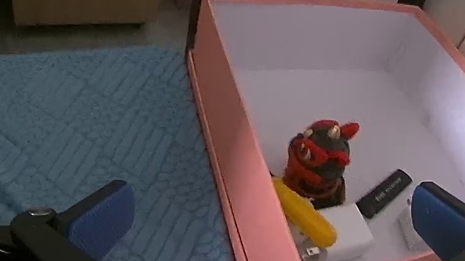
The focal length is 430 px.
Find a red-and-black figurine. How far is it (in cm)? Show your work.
Pixel: (322, 156)
Opposite edges: (287, 155), (346, 167)
Size in pixels = √((346 - 287)² + (167 - 155)²) = 60 px
Real size ≈ 5.8 cm
Distance from the camera = focal length × real size / size in pixels = 430 × 5.8 / 60 = 41.6 cm
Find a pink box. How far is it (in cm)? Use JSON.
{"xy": [448, 107], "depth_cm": 53.4}
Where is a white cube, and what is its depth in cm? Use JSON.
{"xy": [348, 231], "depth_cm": 38.0}
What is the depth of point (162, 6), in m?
1.30
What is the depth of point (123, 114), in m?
0.46
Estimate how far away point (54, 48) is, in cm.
105.5
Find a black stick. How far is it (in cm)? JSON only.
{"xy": [385, 193], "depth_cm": 45.4}
